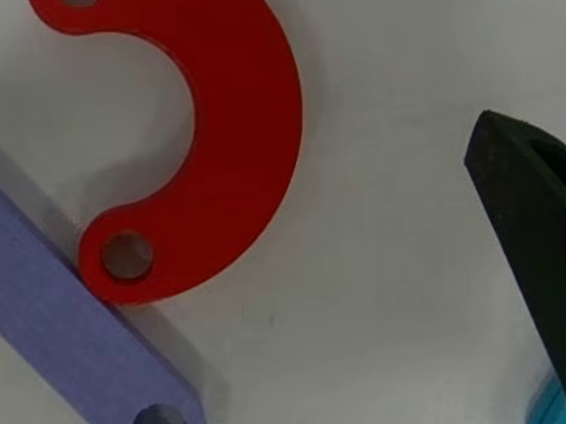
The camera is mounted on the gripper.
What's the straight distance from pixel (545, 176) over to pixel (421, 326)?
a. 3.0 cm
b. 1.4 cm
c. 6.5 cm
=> c. 6.5 cm
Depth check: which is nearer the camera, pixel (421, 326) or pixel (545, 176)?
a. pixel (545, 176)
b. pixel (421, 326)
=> a. pixel (545, 176)
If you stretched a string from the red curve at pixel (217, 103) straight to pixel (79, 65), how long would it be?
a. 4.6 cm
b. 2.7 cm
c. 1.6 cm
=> b. 2.7 cm
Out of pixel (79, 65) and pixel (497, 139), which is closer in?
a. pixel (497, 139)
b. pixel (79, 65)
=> a. pixel (497, 139)
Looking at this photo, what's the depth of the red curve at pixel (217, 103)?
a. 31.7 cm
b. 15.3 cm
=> b. 15.3 cm
